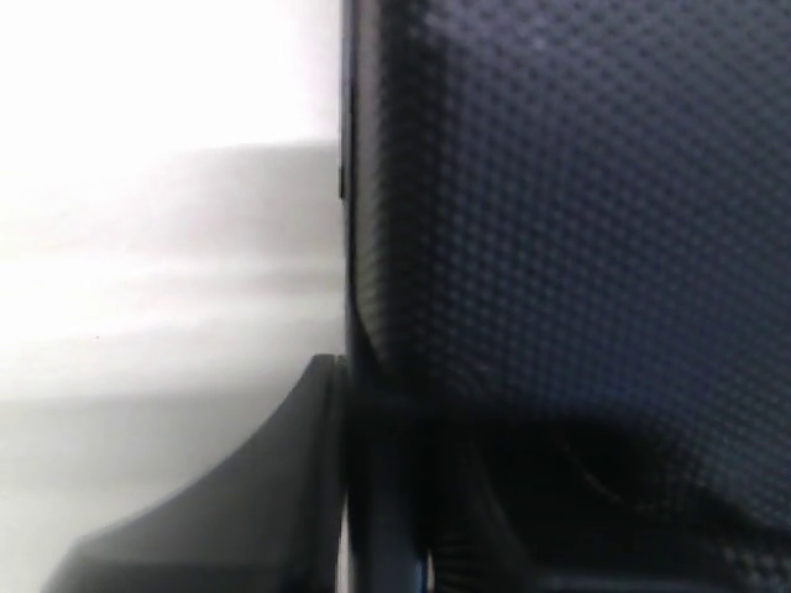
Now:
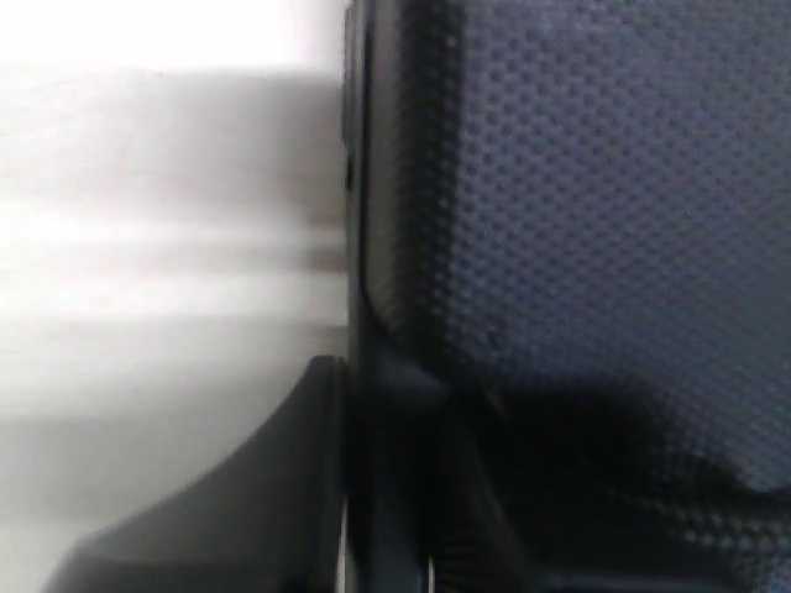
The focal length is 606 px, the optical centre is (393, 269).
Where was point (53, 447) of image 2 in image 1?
[177, 435]
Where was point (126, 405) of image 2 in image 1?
[231, 400]
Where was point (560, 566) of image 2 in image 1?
on the gripper
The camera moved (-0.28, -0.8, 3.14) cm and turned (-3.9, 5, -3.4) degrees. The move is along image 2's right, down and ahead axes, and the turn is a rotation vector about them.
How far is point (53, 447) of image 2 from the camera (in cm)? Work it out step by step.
In image 1: (177, 435)
Lens distortion: small
With the camera's turn undone = (177, 435) rotated by (3.9, -5, 3.4) degrees = (111, 382)
Shift in y = 382 - 447 = -65 px
Pixels from centre = 382 - 269 = 113 px
Depth = (focal length · move down - pixels from centre · move ahead) / shift = (606 · (-0.8) - 113 · 3.14) / (-65) = (-484.8 - 354.82) / (-65) = -839.62 / (-65) = 12.9 cm
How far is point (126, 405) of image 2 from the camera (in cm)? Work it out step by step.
In image 1: (231, 400)
Lens distortion: small
With the camera's turn undone = (231, 400) rotated by (3.9, -5, 3.4) degrees = (169, 349)
Shift in y = 349 - 405 = -56 px
Pixels from centre = 349 - 269 = 80 px
Depth = (focal length · move down - pixels from centre · move ahead) / shift = (606 · (-0.8) - 80 · 3.14) / (-56) = (-484.8 - 251.2) / (-56) = -736 / (-56) = 13.1 cm
